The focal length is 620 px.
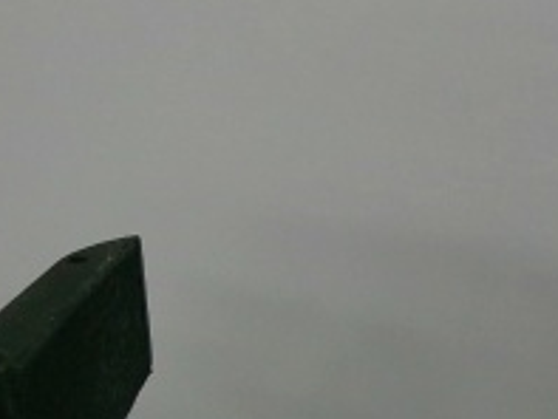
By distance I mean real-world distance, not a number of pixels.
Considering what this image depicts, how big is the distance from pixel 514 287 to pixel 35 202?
0.138 meters

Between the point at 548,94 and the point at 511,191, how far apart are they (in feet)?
0.174

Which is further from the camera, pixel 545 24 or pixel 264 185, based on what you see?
pixel 545 24

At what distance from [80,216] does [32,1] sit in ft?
0.514

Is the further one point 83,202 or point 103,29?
point 103,29

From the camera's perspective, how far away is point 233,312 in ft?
0.497

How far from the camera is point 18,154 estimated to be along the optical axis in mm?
208

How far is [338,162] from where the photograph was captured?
7.42 inches

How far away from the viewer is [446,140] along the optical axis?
0.191 metres

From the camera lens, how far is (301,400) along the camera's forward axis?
132 mm

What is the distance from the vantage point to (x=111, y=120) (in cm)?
21.7

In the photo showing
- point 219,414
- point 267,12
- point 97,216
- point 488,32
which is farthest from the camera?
point 267,12

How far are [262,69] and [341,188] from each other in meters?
0.073

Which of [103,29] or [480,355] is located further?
[103,29]

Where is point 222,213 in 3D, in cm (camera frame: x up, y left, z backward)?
(-0.1, 1.6, -17.7)

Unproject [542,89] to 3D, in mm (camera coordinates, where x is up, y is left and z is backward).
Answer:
(42, -91, -206)

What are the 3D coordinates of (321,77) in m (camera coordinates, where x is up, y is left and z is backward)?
(0.047, -0.016, -0.223)

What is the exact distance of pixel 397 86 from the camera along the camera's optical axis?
0.216 m

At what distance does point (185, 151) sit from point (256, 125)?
0.081ft

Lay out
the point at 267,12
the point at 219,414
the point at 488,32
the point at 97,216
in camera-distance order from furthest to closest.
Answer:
1. the point at 267,12
2. the point at 488,32
3. the point at 97,216
4. the point at 219,414

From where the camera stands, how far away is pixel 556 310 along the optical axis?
0.141 meters

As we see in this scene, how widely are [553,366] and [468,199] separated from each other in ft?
0.183

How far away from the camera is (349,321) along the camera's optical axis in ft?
0.479
